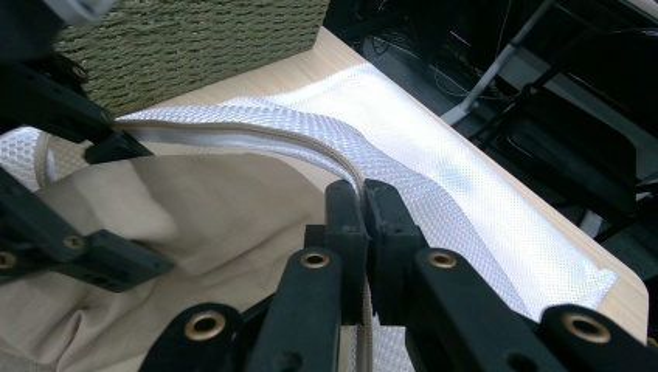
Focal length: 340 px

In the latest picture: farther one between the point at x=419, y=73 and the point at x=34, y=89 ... point at x=419, y=73
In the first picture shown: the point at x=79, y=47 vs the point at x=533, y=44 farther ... point at x=533, y=44
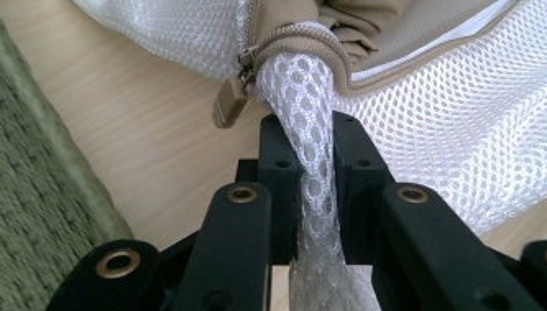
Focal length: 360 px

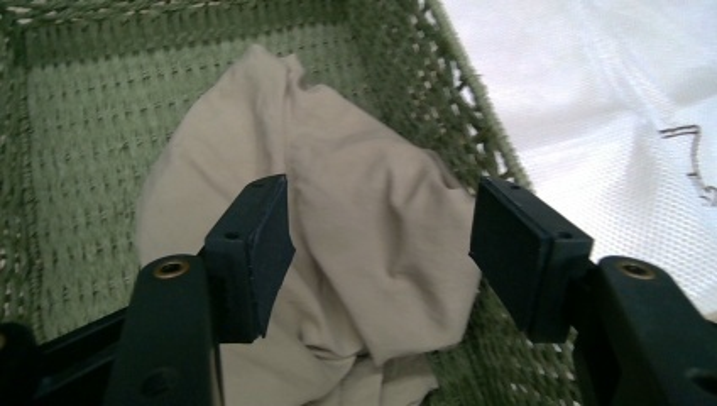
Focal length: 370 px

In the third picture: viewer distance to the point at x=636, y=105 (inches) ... 12.7
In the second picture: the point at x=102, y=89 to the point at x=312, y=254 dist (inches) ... 9.3
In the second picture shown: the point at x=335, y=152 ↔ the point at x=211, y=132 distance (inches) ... 7.3
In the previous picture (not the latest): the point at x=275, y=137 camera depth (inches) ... 4.0
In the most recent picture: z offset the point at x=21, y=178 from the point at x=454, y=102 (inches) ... 2.1
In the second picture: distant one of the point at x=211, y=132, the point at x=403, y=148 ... point at x=211, y=132
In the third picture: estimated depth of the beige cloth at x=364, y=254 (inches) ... 6.9
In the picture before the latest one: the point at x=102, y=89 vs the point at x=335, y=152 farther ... point at x=102, y=89
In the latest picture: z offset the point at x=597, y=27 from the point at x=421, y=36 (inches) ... 6.1
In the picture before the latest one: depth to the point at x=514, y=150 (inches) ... 6.6
